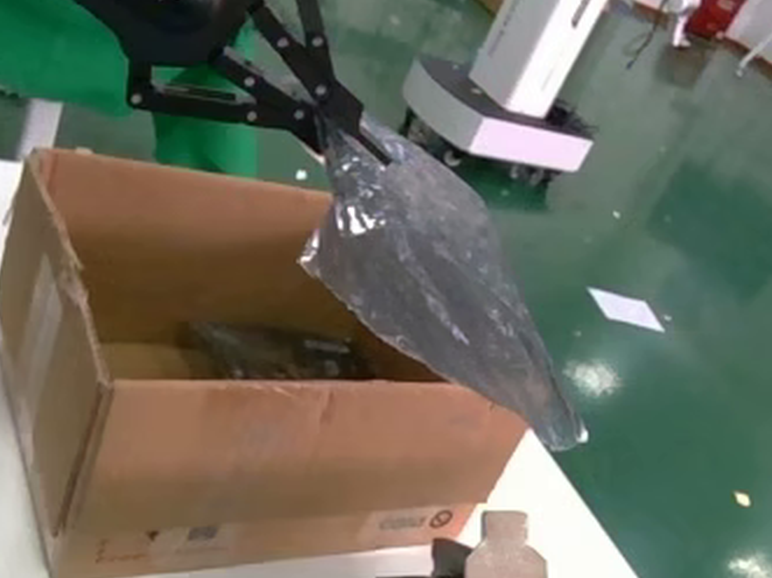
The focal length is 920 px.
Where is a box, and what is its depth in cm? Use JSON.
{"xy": [162, 469], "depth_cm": 52.3}
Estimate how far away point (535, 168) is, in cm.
362.6
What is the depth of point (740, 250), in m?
4.081
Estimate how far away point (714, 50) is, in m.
7.163
